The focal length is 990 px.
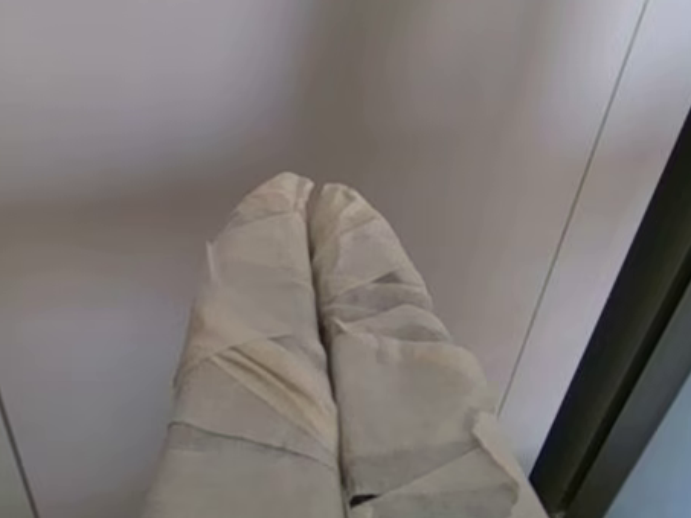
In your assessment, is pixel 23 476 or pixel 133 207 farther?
pixel 23 476

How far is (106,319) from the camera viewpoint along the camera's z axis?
0.731 metres

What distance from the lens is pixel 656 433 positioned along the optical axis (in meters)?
0.944

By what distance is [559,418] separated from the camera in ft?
3.573

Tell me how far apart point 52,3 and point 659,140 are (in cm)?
45.3

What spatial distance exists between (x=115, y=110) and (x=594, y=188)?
1.232 ft

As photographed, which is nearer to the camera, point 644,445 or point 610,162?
point 610,162

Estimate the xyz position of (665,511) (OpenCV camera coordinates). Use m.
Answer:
(0.325, 0.261, 1.094)

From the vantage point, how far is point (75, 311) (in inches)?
28.12

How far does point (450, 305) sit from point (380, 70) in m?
0.272

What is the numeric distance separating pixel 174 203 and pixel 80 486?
0.367 meters

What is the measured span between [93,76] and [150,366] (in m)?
0.294

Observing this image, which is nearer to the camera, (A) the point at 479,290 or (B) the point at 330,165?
(B) the point at 330,165

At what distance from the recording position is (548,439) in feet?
3.664

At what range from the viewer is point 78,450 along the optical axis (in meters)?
0.853

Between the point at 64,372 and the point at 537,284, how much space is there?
39.1 centimetres

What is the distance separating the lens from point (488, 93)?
0.672 metres

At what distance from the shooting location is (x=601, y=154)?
75.7cm

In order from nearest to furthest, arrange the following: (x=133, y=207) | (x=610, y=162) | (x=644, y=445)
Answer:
(x=133, y=207) → (x=610, y=162) → (x=644, y=445)

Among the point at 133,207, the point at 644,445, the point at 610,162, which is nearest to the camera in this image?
the point at 133,207

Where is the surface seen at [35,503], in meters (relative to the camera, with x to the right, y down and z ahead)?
(-0.288, 0.225, 0.904)

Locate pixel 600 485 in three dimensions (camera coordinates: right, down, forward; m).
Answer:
(0.248, 0.226, 1.049)

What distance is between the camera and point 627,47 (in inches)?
26.81
